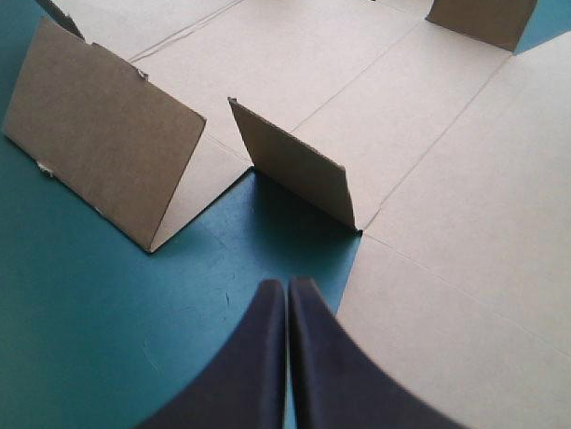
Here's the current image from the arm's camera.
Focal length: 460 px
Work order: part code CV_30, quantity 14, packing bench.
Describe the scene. A flattened piece of brown cardboard with creases and raised flaps lies on a dark teal surface. Two dark, pointed gripper fingers reach in from the bottom edge of the picture.
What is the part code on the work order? The part code is CV_30.
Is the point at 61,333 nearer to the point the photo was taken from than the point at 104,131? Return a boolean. true
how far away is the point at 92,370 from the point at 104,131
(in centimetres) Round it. The distance from the point at 104,131 to the point at 92,370 is 16 centimetres.
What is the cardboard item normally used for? Folded up, it would normally be used as a box for packing or storing things.
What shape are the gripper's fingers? They are long and narrow, tapering to points at the top.
